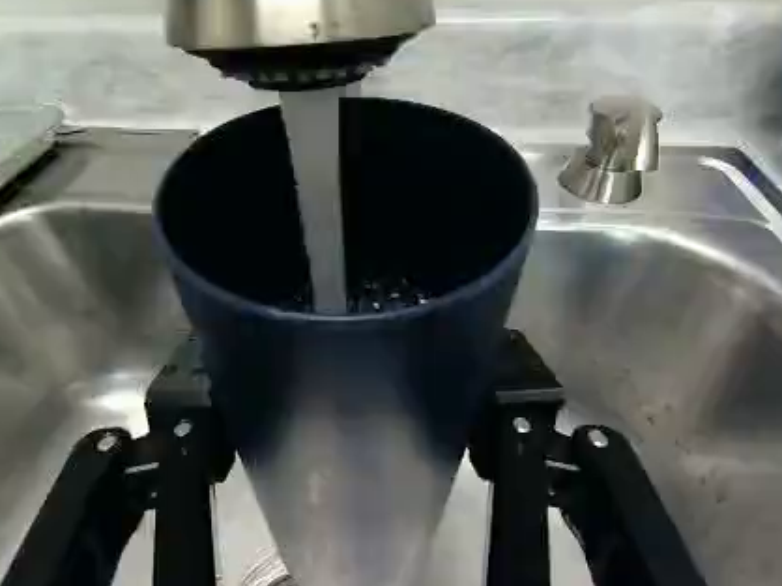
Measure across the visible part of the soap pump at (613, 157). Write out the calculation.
True size ≈ 7.0 cm
Endpoints: (593, 203), (640, 99)
Size in pixels = √((640 - 593)² + (203 - 99)²) = 114 px
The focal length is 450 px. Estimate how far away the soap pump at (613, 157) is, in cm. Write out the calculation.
Distance from the camera = focal length × true size / size in pixels = 450 × 7.0 / 114 = 27.6 cm
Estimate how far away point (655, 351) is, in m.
0.292
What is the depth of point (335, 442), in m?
0.085
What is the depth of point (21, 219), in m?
0.328
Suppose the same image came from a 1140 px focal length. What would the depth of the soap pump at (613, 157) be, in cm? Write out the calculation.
Distance from the camera = focal length × true size / size in pixels = 1140 × 7.0 / 114 = 70.0 cm
